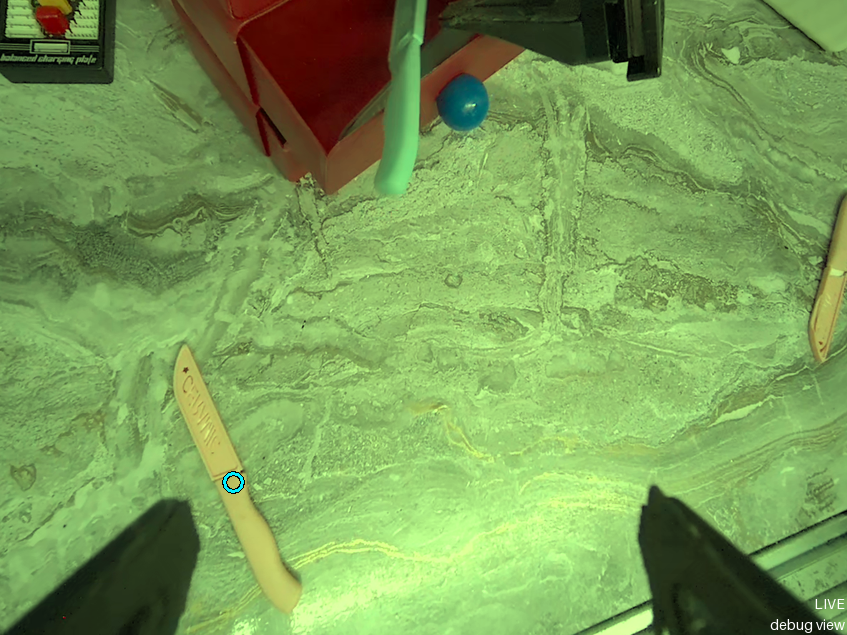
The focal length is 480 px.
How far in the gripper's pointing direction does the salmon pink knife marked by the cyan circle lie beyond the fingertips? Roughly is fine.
about 16cm
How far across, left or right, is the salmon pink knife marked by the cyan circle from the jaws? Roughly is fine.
left by 12cm
